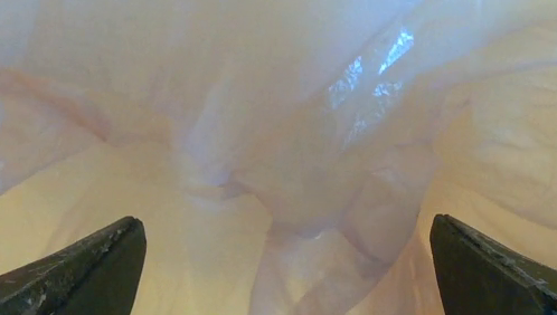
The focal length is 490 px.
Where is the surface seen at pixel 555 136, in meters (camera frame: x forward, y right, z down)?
(0.173, 0.102, -0.008)

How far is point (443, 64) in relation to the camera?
0.519 ft

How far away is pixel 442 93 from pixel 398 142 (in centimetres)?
2.3

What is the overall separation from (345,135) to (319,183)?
2.2 centimetres

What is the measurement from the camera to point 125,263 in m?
0.132

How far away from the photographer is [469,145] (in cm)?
17.7

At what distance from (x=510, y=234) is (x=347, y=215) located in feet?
0.229

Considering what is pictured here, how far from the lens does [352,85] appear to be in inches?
6.42

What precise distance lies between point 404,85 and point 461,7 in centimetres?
3.0

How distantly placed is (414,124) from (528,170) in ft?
0.160

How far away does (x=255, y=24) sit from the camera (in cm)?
15.2

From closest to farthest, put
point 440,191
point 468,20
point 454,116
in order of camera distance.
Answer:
point 468,20, point 454,116, point 440,191

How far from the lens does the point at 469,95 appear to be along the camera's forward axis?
0.165m

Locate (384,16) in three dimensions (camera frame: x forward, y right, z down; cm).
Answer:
(15.1, 3.3, -4.5)

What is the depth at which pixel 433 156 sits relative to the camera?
179mm

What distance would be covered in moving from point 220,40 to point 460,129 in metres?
0.091

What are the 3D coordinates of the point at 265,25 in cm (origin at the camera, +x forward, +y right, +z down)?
(15.2, -0.4, -4.2)

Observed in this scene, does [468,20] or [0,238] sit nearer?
[468,20]

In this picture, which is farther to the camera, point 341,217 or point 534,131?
point 341,217

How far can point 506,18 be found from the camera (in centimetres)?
15.1

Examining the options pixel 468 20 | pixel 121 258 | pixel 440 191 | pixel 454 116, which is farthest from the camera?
pixel 440 191

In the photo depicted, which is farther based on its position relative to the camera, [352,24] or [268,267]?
[268,267]

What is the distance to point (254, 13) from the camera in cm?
15.0
